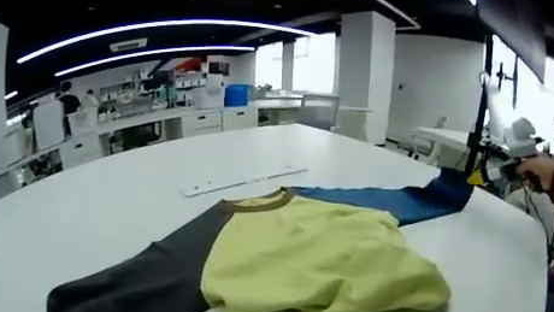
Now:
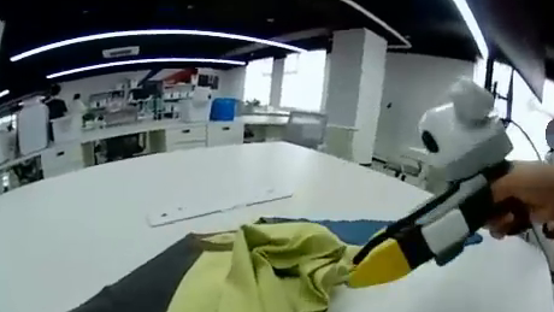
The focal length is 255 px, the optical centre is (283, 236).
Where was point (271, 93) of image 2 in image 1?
[283, 77]
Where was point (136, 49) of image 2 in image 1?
[144, 42]
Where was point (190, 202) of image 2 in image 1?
[218, 178]
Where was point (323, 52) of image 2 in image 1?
[332, 35]
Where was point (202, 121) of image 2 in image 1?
[217, 107]
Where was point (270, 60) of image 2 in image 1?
[279, 45]
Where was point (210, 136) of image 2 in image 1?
[225, 121]
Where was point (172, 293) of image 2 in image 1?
[212, 244]
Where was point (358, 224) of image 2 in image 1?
[366, 192]
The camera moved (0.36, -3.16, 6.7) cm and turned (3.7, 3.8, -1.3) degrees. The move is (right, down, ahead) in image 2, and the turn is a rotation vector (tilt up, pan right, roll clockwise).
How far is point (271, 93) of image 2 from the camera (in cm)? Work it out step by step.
Match in image 1: (283, 77)
Lens distortion: too large to triangulate
Estimated depth ≈ 591.7 cm
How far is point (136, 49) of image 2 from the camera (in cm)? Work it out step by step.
Match in image 1: (144, 42)
Lens distortion: too large to triangulate
Estimated depth ≈ 402.8 cm
